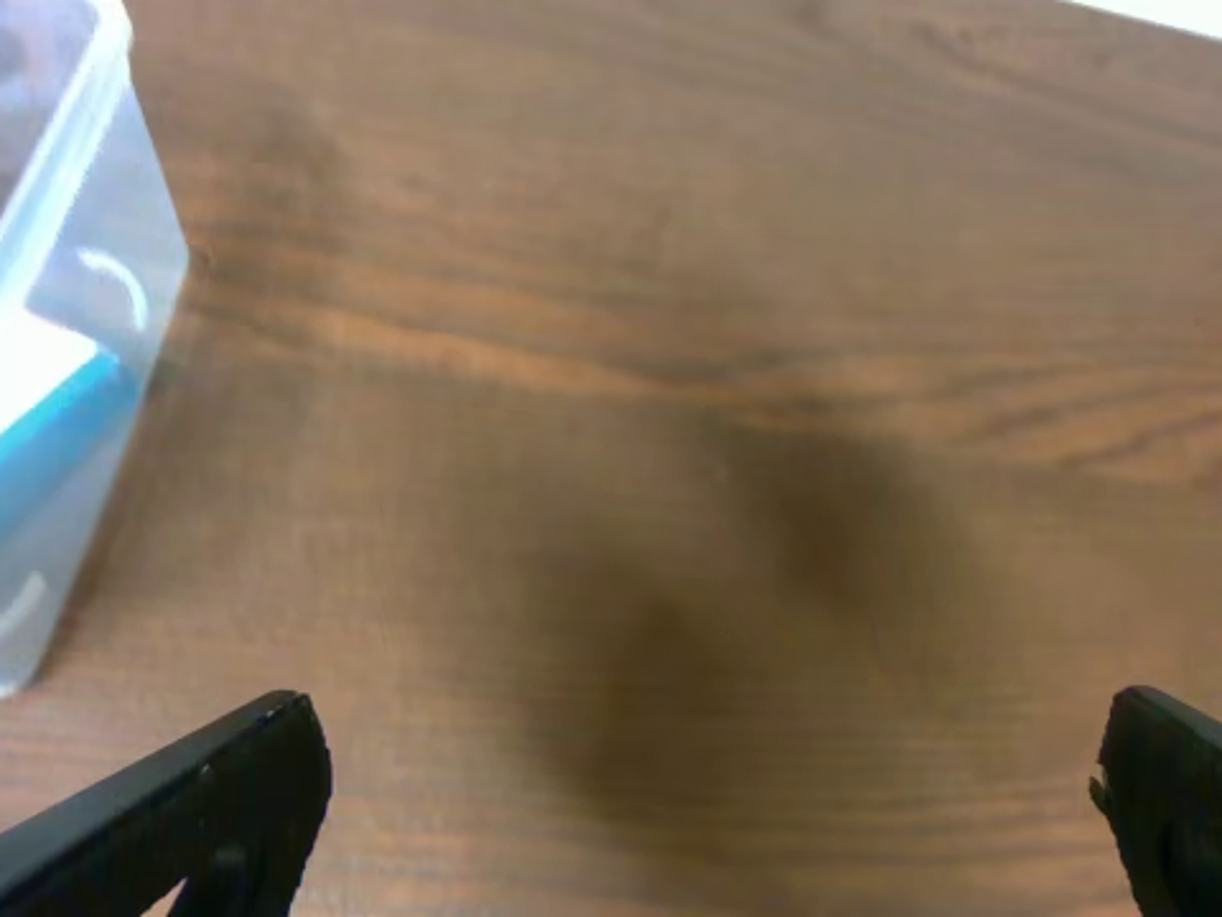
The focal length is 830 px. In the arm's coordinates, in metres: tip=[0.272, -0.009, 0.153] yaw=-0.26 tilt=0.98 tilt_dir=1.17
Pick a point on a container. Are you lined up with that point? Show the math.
Container: pixel (39, 255)
Spot straight below the gripper: (581, 868)
Gap right in the picture ≈ -0.143 m
Gap up in the picture ≈ 0.118 m
Picture right, in the arm's axes = (cos(yaw), sin(yaw)) = (cos(-0.26), sin(-0.26)) = (0.966, -0.257)
Picture up, in the arm's axes = (-sin(yaw), cos(yaw)) = (0.257, 0.966)
Move = gap right × picture right + gap up × picture up = -0.143 × (0.966, -0.257) + 0.118 × (0.257, 0.966) = (-0.108, 0.151) m
New position = tip + move = (0.272, -0.009) + (-0.108, 0.151) = (0.164, 0.142) m
Distance to move = √((-0.108)² + 0.151²) = 0.186 m
Lined up (within 0.02 m)? 0.186 ≥ 0.02, so no
